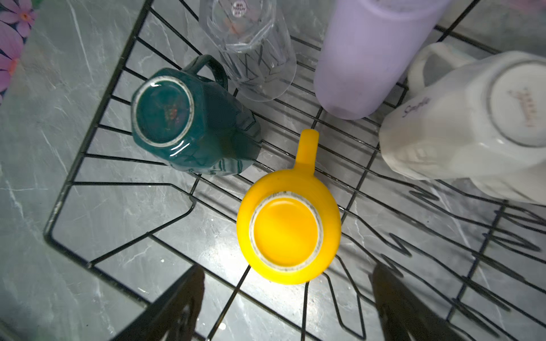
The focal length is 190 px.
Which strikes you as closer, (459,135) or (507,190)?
(459,135)

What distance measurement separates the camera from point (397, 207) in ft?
0.784

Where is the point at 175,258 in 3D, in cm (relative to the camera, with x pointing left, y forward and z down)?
(15.4, 27.5, 12.5)

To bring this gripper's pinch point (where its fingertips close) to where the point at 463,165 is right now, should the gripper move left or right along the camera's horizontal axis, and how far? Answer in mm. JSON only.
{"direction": "right", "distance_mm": 119}

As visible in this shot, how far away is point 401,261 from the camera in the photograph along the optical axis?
238mm

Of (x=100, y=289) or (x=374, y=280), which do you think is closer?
(x=374, y=280)

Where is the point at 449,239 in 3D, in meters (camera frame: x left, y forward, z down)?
(-0.202, 0.231, 0.083)

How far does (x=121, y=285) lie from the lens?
0.515 feet

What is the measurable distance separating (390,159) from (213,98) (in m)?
0.176

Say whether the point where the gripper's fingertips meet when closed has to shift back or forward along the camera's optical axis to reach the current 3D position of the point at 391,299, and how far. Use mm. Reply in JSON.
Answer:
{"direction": "back", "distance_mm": 21}

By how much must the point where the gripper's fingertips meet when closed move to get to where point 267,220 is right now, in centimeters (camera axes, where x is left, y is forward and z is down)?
(1.1, 3.9, -1.5)

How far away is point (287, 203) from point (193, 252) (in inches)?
8.31

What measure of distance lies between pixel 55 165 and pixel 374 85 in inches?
18.02

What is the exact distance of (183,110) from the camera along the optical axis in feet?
0.416

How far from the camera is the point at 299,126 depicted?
25.4 cm

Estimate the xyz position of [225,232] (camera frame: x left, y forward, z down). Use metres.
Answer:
(0.078, 0.267, 0.087)

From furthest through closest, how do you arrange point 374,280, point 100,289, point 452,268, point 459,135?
point 100,289 → point 452,268 → point 459,135 → point 374,280

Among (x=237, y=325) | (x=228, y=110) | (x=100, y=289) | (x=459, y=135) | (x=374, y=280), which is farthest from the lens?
(x=100, y=289)

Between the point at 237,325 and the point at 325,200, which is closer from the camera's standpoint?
the point at 325,200

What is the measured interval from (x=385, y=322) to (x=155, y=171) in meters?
0.309

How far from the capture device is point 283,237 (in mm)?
133

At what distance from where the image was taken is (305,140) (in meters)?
0.154

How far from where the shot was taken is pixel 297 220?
0.433 feet

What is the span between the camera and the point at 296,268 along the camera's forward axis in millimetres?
131

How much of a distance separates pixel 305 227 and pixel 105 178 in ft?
1.073

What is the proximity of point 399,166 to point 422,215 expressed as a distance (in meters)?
0.097

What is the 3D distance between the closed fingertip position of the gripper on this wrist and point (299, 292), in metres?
0.194
